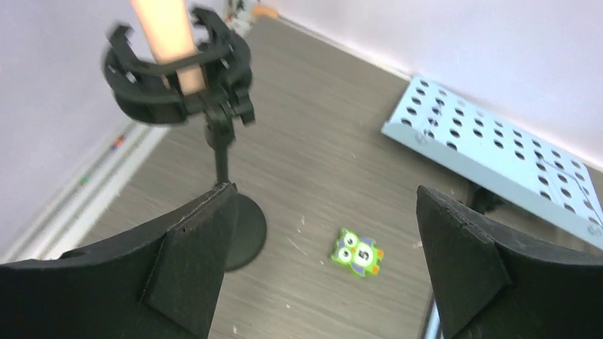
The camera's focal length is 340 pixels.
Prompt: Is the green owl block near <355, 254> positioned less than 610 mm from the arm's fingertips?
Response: Yep.

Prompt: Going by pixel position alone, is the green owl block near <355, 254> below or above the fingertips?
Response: Below.

